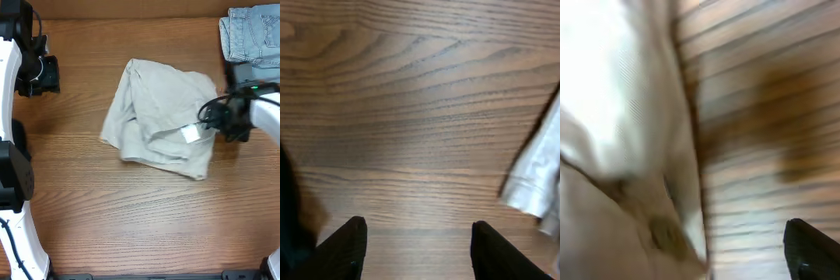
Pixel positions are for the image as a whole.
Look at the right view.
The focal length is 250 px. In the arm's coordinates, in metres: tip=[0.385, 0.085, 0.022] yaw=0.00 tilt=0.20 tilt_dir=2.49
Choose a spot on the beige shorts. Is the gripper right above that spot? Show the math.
Beige shorts: at (567, 140)
Going straight down, the gripper lands at: (707, 192)
Gap right in the picture: about -0.068 m
Gap up in the picture: about 0.024 m
Picture right, in the arm's axes = (cos(yaw), sin(yaw)) = (cos(0.00), sin(0.00)) = (1.000, 0.000)
Picture up, in the arm's axes = (-sin(yaw), cos(yaw)) = (0.000, 1.000)
Move = gap right * picture right + gap up * picture up = -0.068 * (1.000, 0.000) + 0.024 * (0.000, 1.000) = (-0.068, 0.024) m
Goal = tip + move = (0.385, 0.085) + (-0.068, 0.024) = (0.317, 0.109) m
Length of the move = sqrt((-0.068)^2 + 0.024^2) = 0.072 m
Lined up (within 0.02 m)? 0.072 >= 0.02, so no
